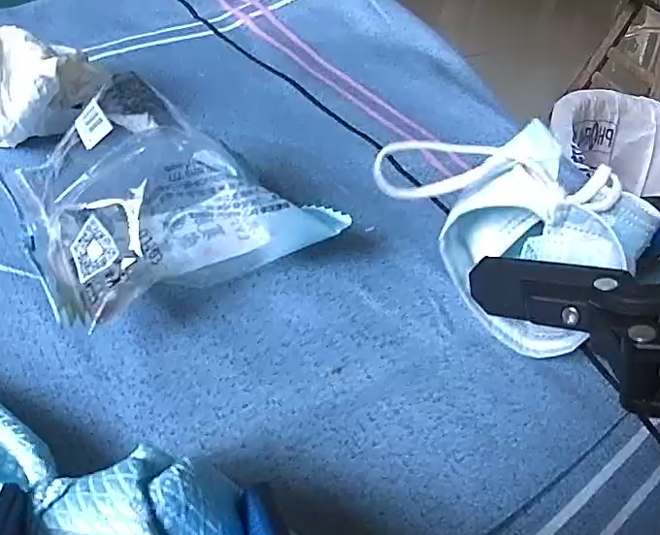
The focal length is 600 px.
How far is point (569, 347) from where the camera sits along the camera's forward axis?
18.5 cm

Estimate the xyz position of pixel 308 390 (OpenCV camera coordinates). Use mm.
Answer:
(-6, 33, 162)

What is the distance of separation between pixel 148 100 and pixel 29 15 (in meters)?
0.247

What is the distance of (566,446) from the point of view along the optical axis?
0.166 metres

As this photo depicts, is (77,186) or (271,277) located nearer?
(77,186)

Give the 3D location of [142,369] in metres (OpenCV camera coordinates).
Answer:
(-0.051, 0.028, 0.156)

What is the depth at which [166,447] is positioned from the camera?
0.141 meters

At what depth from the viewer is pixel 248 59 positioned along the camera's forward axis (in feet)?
1.022

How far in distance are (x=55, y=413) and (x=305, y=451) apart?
6.7 centimetres

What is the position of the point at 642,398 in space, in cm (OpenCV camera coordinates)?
(7.7, 2.6, 12.6)

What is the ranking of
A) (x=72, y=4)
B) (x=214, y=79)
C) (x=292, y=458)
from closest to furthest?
(x=292, y=458), (x=214, y=79), (x=72, y=4)

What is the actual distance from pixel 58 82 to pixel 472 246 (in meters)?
0.160

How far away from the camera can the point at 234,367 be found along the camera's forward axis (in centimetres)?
16.3

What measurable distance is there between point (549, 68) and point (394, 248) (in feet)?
6.193

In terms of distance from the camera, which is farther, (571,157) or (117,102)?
(571,157)

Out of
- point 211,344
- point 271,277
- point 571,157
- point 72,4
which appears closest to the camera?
point 211,344

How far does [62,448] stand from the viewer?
0.134m

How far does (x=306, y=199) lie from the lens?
8.84 inches

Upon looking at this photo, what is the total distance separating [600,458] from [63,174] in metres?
0.183

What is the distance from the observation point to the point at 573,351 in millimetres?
195

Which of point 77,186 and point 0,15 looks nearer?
point 77,186

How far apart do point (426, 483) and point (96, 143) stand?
130 millimetres

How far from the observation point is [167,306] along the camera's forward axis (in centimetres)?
17.4
